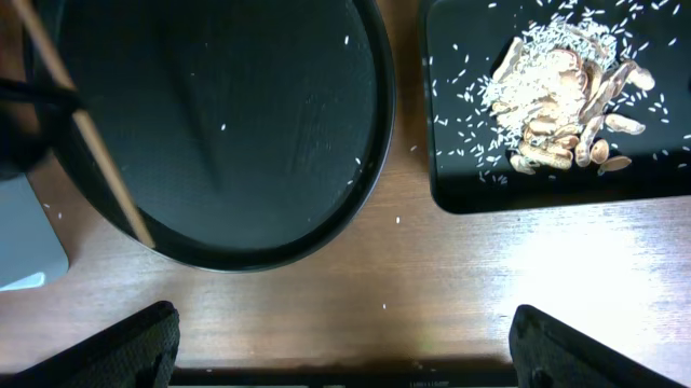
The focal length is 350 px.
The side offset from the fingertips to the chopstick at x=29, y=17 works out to 30.6 centimeters to the left.
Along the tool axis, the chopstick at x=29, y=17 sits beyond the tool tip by 30.4 centimeters.
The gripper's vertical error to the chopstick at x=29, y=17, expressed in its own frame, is 8.6 centimeters up.
